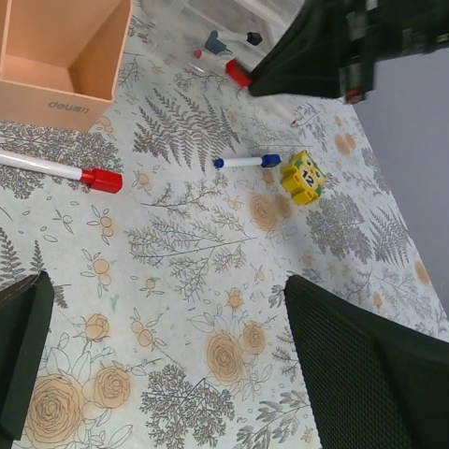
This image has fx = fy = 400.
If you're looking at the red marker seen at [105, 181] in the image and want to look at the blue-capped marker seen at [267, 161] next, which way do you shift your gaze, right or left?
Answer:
right
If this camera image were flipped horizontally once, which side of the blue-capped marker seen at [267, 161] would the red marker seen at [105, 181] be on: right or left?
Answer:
right
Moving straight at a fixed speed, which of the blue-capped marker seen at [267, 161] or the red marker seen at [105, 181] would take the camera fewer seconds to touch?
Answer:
the red marker
